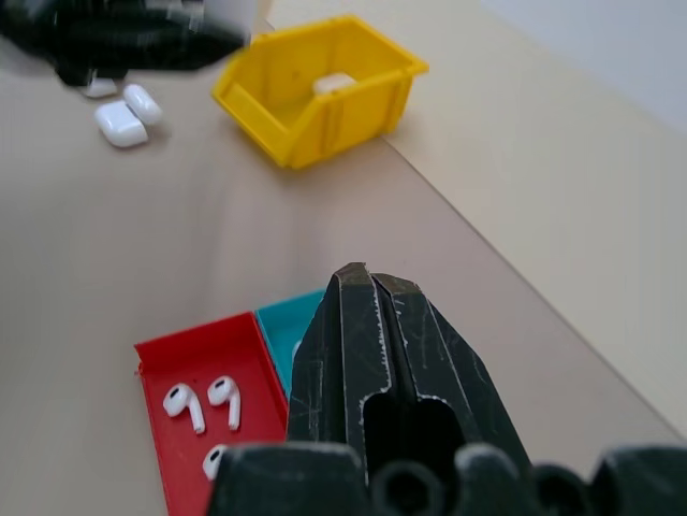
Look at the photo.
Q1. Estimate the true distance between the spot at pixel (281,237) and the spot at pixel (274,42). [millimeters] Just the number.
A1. 197

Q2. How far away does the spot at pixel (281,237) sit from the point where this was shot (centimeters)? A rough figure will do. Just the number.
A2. 35

